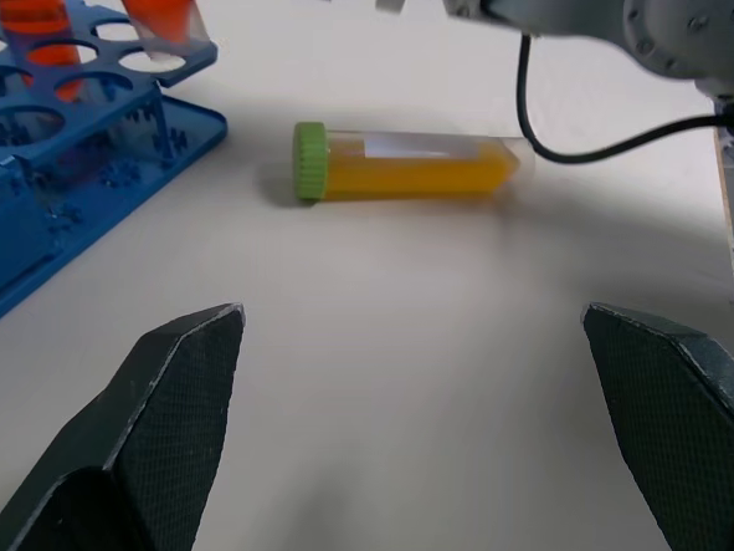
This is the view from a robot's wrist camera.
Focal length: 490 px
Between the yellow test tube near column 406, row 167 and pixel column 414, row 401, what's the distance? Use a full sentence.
The direct distance between the yellow test tube near column 406, row 167 and pixel column 414, row 401 works out to 11.4 centimeters.
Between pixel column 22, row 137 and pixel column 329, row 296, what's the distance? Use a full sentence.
The direct distance between pixel column 22, row 137 and pixel column 329, row 296 works out to 13.3 centimeters.
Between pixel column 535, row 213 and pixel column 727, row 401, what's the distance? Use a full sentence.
The direct distance between pixel column 535, row 213 and pixel column 727, row 401 works out to 19.7 centimeters.
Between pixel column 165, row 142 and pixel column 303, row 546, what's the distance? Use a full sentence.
The direct distance between pixel column 165, row 142 and pixel column 303, row 546 works out to 17.8 centimeters.
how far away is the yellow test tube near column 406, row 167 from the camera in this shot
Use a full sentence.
The depth of the yellow test tube near column 406, row 167 is 23.0 centimeters.
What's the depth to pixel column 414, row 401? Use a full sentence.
From the lens, pixel column 414, row 401 is about 16.4 centimeters away.
